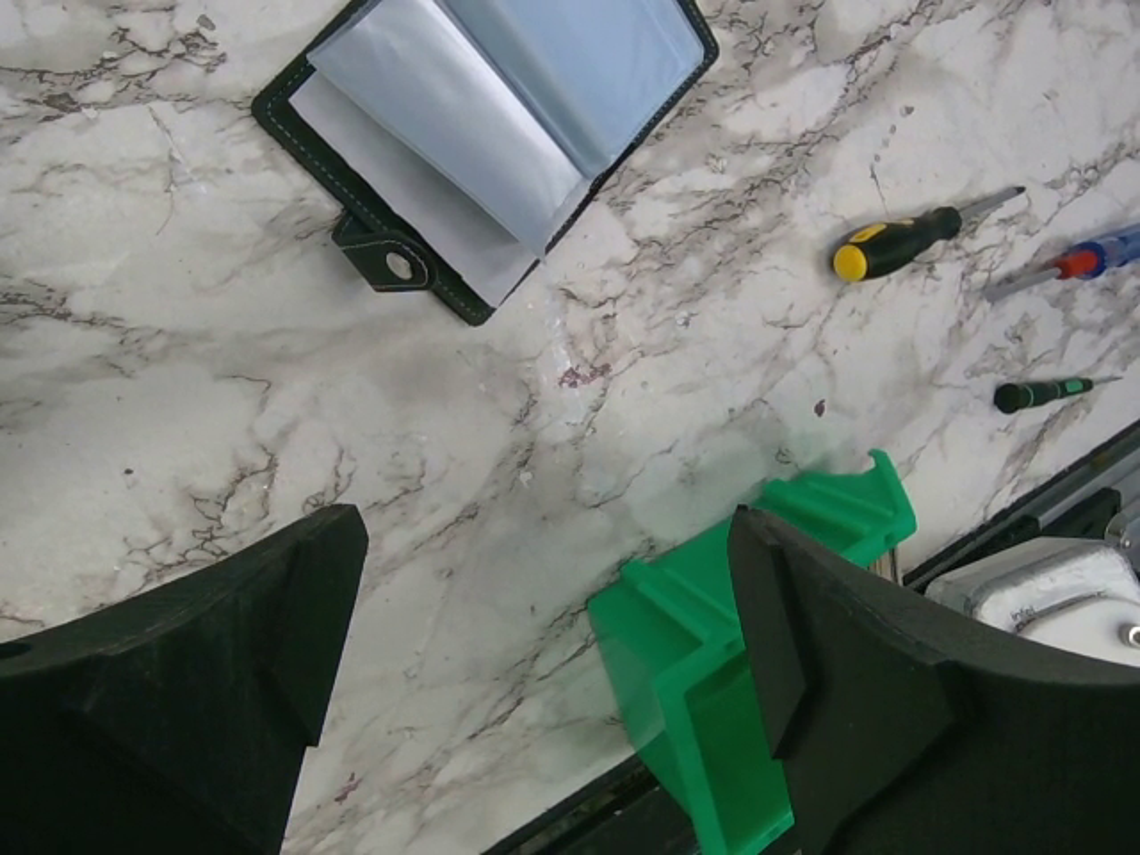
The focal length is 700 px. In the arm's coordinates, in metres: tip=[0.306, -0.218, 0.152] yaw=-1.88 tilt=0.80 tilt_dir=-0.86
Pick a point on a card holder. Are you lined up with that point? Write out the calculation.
Card holder: at (453, 239)
Where the gripper would land, going straight down: (390, 417)
Gap right in the image: about 0.021 m
Gap up in the image: about 0.065 m
Image right, in the arm's axes = (cos(yaw), sin(yaw)) = (cos(-1.88), sin(-1.88)) = (-0.304, -0.953)
Image up, in the arm's axes = (-sin(yaw), cos(yaw)) = (0.953, -0.304)
Move = gap right * image right + gap up * image up = 0.021 * (-0.304, -0.953) + 0.065 * (0.953, -0.304) = (0.056, -0.040) m
Target = tip + move = (0.306, -0.218) + (0.056, -0.040) = (0.362, -0.258) m
Distance to move = sqrt(0.056^2 + (-0.040)^2) = 0.069 m
Lined up (within 0.02 m)? 0.069 >= 0.02, so no
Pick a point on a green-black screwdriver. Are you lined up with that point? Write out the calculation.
Green-black screwdriver: at (1016, 396)
Where the gripper would land, going straight down: (390, 417)
Gap right in the image: about 0.385 m
Gap up in the image: about -0.022 m (measured in the arm's xy plane; from this camera angle, the point appears above the landing spot)
Image right, in the arm's axes = (cos(yaw), sin(yaw)) = (cos(-1.88), sin(-1.88)) = (-0.304, -0.953)
Image up, in the arm's axes = (-sin(yaw), cos(yaw)) = (0.953, -0.304)
Move = gap right * image right + gap up * image up = 0.385 * (-0.304, -0.953) + (-0.022) * (0.953, -0.304) = (-0.138, -0.360) m
Target = tip + move = (0.306, -0.218) + (-0.138, -0.360) = (0.168, -0.578) m
Distance to move = sqrt((-0.138)^2 + (-0.360)^2) = 0.386 m
Lined up (within 0.02 m)? 0.386 >= 0.02, so no
